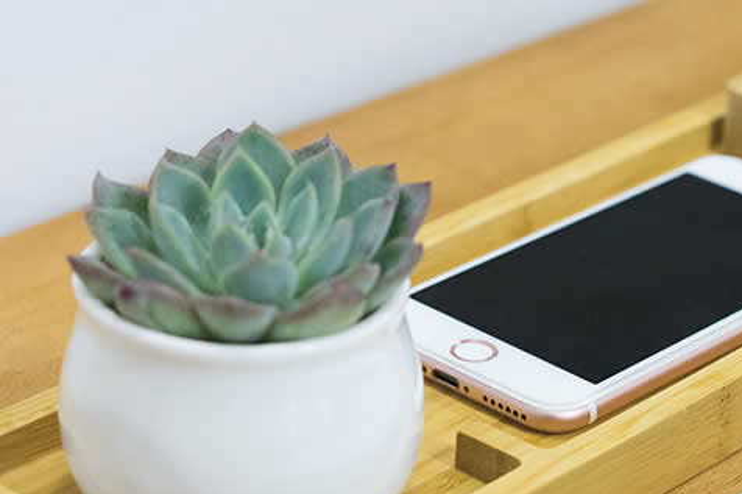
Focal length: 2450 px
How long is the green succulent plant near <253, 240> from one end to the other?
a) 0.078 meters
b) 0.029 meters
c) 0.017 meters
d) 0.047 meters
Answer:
a
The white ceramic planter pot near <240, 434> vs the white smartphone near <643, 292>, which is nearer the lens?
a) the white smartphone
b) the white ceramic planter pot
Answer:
b
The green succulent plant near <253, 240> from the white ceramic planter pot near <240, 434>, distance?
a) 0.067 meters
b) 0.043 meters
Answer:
b
